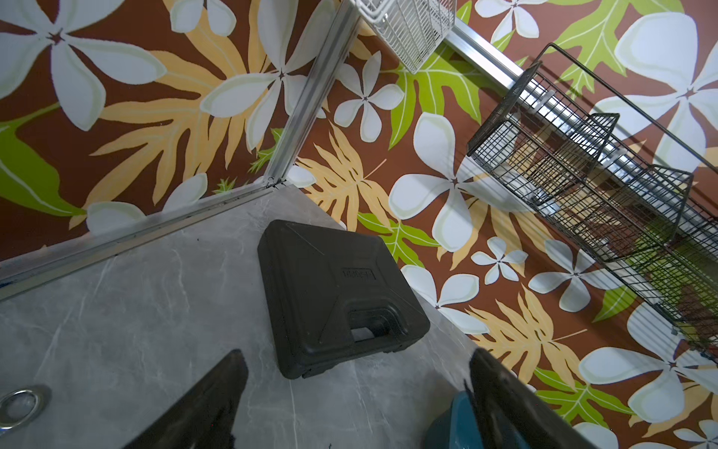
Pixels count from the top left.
fingers to the black tool case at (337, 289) how far
[1] 352 millimeters [2] 235 millimeters
=> [2]
